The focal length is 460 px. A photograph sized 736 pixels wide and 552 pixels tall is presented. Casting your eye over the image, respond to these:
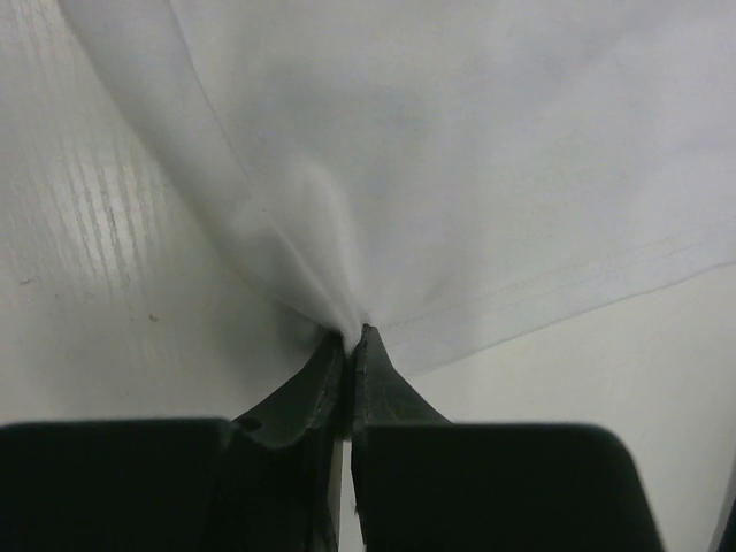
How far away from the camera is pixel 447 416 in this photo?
0.173m

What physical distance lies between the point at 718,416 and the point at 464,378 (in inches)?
5.97

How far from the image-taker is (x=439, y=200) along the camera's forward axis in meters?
0.141

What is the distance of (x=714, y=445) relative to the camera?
0.231 metres

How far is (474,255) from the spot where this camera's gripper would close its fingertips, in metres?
0.048

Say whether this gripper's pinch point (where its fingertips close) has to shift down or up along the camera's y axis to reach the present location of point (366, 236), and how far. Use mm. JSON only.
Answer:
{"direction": "up", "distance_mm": 32}

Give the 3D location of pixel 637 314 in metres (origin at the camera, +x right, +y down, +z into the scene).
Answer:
(0.107, 0.014, 0.181)

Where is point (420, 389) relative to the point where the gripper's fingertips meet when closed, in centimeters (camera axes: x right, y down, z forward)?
(2.3, 2.1, 1.6)

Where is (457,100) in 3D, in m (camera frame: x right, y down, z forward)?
(0.025, -0.051, 0.129)

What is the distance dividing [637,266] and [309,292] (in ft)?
0.408

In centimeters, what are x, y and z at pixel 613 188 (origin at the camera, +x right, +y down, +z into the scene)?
(8.4, -3.1, 15.5)

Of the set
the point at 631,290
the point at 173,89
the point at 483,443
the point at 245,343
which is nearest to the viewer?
the point at 483,443

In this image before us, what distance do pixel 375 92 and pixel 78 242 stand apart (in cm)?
8.7

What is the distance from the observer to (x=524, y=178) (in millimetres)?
145

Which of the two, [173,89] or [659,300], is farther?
[659,300]

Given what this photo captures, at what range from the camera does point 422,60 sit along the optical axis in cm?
12.3

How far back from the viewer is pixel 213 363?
0.453ft

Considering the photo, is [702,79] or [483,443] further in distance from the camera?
[702,79]

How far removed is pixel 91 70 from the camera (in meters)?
0.103

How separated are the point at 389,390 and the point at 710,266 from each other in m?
0.163

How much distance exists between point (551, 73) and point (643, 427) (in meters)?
0.167

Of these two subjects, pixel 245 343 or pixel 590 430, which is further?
pixel 245 343

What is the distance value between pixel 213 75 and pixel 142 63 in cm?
1.6

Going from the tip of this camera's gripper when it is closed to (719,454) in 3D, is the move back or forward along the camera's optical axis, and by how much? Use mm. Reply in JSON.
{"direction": "forward", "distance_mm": 87}

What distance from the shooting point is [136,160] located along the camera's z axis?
4.42 inches

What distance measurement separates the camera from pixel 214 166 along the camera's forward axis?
0.119 meters

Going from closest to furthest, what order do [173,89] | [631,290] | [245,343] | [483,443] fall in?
[483,443]
[173,89]
[245,343]
[631,290]
